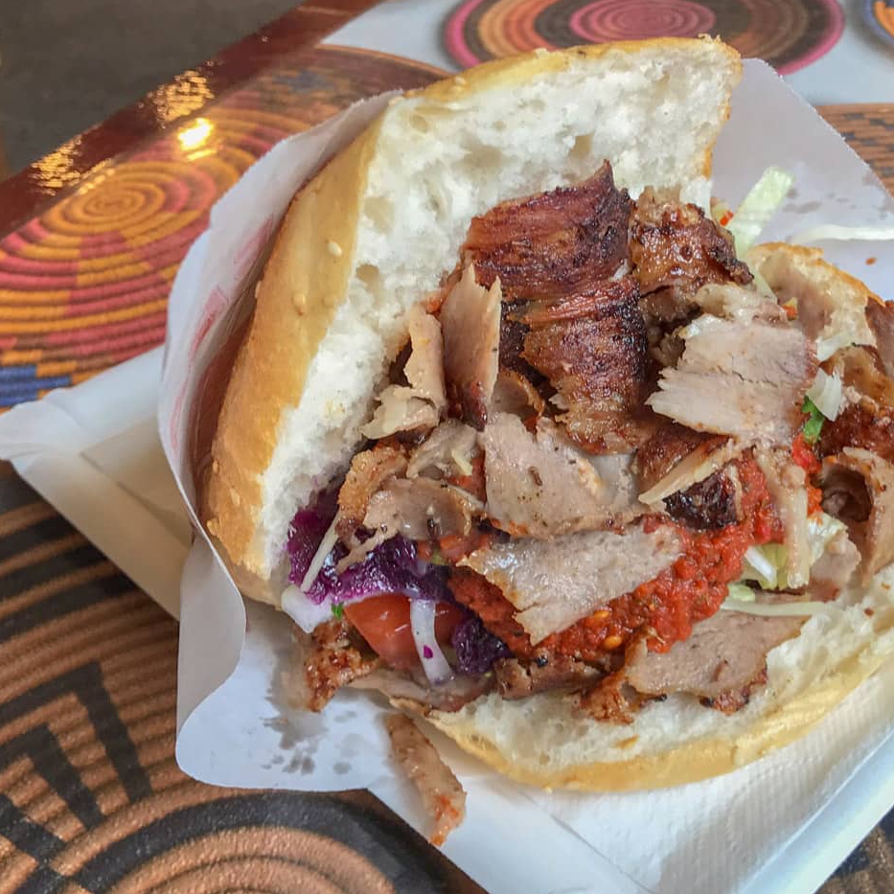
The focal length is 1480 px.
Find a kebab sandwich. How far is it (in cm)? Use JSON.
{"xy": [581, 432], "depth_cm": 32.9}
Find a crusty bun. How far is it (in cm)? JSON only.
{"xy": [418, 242], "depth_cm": 32.1}
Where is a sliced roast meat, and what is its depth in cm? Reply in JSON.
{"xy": [573, 572], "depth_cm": 31.9}
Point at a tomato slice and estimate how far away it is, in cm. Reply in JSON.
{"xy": [397, 627], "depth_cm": 32.9}
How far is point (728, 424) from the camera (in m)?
0.330
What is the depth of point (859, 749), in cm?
31.4
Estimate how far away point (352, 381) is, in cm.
31.7
